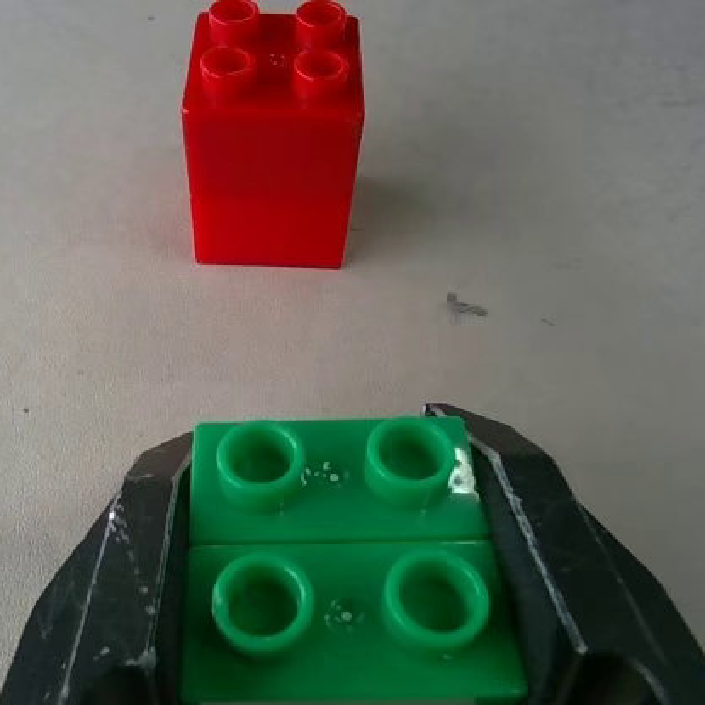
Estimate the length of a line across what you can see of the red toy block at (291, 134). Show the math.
Physical span ~ 3.2 cm
Endpoints: (184, 134), (360, 134)
Span in pixels = 360 - 184 = 176 px
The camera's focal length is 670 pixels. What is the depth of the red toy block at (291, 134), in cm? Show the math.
Distance from the camera = focal length * physical span / span in pixels = 670 * 3.2 / 176 = 12.2 cm
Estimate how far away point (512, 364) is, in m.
0.137
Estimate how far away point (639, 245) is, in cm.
15.2
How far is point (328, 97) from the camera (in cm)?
11.8
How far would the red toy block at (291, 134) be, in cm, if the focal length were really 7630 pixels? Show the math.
Distance from the camera = focal length * physical span / span in pixels = 7630 * 3.2 / 176 = 138.7 cm
